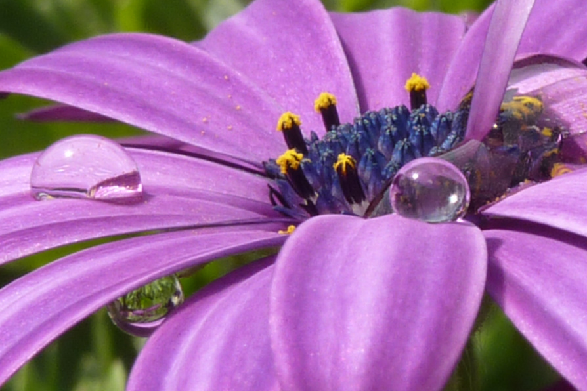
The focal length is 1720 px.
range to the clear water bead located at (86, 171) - 8 cm
